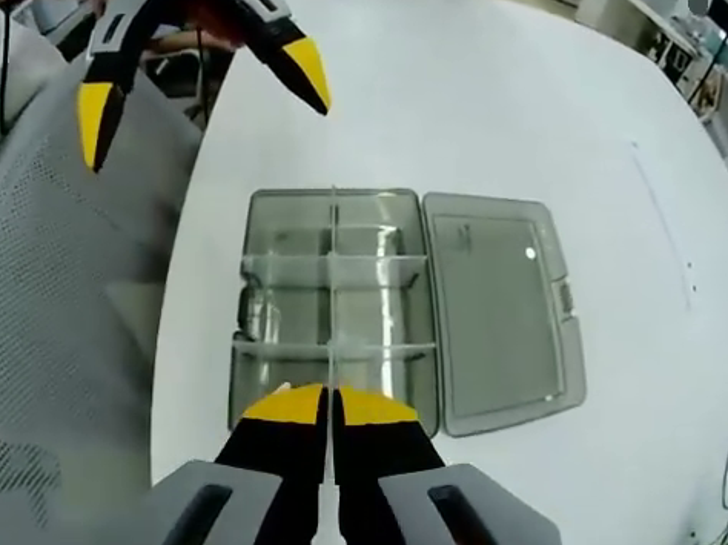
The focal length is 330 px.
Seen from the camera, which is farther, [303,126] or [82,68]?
[303,126]

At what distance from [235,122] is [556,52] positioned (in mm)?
568

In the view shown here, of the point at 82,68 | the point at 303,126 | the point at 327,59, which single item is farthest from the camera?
the point at 327,59

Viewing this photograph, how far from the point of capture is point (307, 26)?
0.38 m

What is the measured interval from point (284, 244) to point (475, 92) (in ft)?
0.96

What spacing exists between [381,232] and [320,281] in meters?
0.06

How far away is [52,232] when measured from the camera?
0.514ft

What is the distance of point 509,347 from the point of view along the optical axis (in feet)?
0.66

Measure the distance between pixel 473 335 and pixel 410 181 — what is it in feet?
0.47

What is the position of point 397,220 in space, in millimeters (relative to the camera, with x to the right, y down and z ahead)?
(24, -37, 232)

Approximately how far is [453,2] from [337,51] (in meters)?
0.35

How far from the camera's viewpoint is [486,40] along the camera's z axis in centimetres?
39.9

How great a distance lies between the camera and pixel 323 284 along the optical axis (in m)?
0.23

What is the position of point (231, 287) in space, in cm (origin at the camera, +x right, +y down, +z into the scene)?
(-9.9, 1.3, 22.9)

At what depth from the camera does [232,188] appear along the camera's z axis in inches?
10.31

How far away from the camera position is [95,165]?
11.0 centimetres

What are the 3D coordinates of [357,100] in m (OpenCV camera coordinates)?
(-0.004, -0.183, 0.314)

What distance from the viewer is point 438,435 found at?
20.0 centimetres

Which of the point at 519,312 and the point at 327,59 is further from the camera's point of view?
the point at 327,59

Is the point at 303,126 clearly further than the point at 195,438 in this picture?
Yes

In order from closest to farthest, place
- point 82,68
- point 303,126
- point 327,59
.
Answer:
point 82,68, point 303,126, point 327,59

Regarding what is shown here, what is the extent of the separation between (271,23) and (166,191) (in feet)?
0.63

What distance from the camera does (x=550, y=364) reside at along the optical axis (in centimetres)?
19.8
